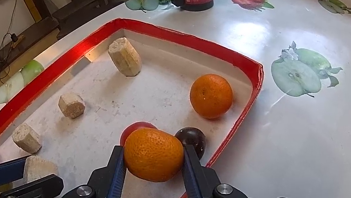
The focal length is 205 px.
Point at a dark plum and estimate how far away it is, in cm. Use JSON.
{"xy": [192, 139], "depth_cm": 13.6}
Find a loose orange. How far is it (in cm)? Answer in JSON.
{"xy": [211, 96], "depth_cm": 15.0}
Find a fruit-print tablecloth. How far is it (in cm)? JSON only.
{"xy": [296, 153], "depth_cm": 12.9}
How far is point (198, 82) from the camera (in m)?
0.16
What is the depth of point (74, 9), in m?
1.29
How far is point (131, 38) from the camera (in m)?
0.27
